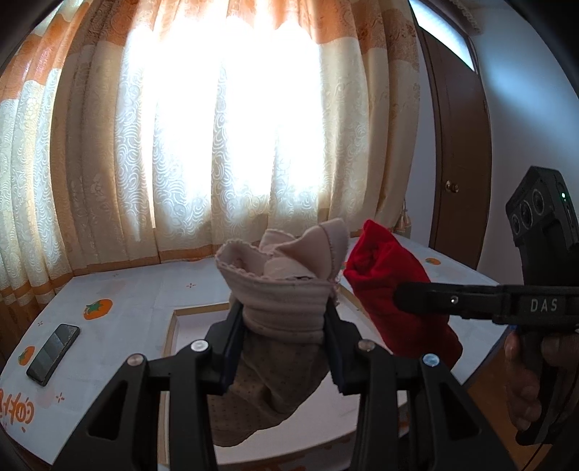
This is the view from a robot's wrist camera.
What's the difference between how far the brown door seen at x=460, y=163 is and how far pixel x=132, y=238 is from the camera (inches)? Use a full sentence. The distance from the camera to the brown door seen at x=460, y=163 exceeds that to pixel x=132, y=238 by 13.5 in.
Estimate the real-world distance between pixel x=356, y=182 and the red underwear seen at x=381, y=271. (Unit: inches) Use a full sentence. The actual distance between pixel x=356, y=182 and the red underwear seen at x=381, y=271 is close to 22.7 in.
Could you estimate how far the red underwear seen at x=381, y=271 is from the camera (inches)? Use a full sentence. The camera depth at the red underwear seen at x=381, y=271 is 4.7 in.
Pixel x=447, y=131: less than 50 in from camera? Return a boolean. true
